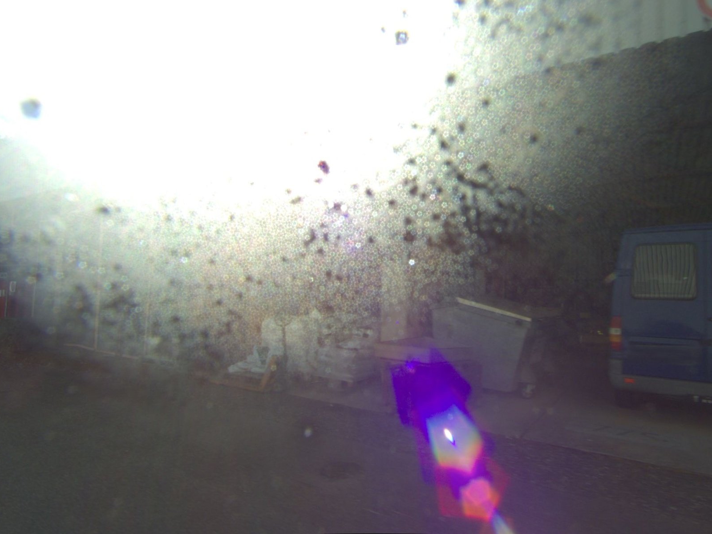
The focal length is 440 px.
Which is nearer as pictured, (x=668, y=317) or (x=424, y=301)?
(x=668, y=317)

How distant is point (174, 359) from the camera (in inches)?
330

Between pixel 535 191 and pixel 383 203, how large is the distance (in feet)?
17.4

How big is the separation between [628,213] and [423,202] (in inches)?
276

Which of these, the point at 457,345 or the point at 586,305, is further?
the point at 586,305

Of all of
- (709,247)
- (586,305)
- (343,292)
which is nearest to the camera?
(709,247)

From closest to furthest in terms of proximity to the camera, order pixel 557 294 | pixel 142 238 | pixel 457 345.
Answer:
pixel 457 345 → pixel 557 294 → pixel 142 238

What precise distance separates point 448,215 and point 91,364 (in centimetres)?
1257

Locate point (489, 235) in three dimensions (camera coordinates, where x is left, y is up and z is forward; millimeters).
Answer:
(-5961, 1351, 19316)

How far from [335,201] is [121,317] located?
8.86 metres

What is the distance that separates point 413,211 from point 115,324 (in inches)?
424

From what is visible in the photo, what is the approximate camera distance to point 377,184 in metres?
14.1

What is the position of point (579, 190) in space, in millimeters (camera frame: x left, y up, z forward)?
(-6759, 2235, 13003)

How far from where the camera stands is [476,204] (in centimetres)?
1516

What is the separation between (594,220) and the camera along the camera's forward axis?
15.8 metres

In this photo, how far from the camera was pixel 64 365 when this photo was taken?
8483 millimetres

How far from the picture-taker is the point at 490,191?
541 inches

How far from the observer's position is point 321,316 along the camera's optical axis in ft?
25.7

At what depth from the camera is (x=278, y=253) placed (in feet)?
27.8

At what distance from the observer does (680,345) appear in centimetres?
472

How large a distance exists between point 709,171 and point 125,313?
14167 millimetres

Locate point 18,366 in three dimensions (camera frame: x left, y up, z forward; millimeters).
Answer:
(6309, -1801, 8404)

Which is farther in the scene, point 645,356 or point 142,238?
point 142,238
